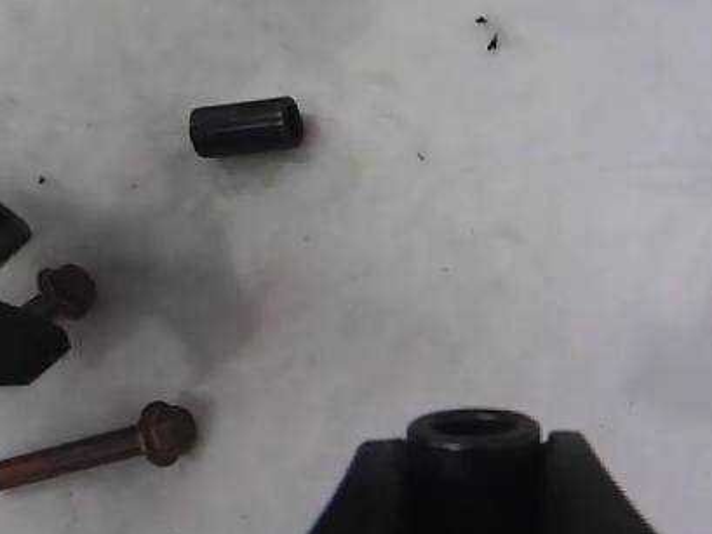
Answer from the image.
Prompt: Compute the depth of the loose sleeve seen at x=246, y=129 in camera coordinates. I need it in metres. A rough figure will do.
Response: 0.27 m, roughly.

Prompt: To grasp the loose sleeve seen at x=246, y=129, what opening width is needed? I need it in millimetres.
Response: About 16 mm, judging by the image.

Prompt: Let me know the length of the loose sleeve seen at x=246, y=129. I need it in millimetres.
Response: 35 mm.

